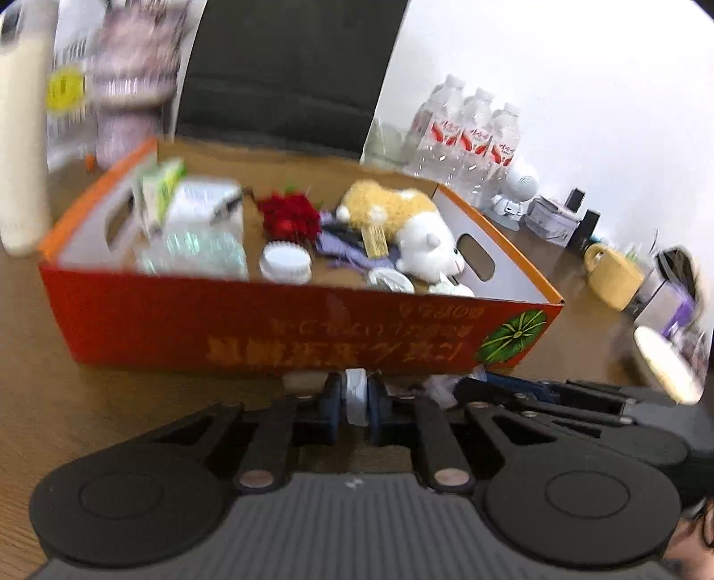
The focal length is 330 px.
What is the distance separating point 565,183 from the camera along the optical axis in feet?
2.101

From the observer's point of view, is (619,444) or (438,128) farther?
(438,128)

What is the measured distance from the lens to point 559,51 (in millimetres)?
430

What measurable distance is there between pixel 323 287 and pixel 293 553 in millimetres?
114

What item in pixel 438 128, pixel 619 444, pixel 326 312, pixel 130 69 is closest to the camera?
pixel 619 444

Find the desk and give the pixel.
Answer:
[67,401]

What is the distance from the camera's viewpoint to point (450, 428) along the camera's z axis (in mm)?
79

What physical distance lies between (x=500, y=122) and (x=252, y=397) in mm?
593

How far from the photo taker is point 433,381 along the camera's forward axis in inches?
8.40

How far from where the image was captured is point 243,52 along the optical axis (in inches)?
12.16

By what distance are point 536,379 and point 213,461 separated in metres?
0.267

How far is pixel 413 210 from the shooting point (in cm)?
32.3

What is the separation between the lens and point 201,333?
0.145m

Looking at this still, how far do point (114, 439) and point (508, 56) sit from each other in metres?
0.722

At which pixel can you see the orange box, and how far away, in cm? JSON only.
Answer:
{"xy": [268, 330], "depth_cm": 15.4}

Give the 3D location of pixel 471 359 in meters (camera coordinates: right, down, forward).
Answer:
(0.082, 0.042, 0.223)

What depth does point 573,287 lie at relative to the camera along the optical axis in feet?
1.537

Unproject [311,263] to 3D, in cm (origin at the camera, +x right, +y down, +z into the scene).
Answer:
(-3.8, -3.1, 28.5)

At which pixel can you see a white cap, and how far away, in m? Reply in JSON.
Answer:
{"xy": [286, 265], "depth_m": 0.247}

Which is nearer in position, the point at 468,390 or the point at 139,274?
the point at 139,274
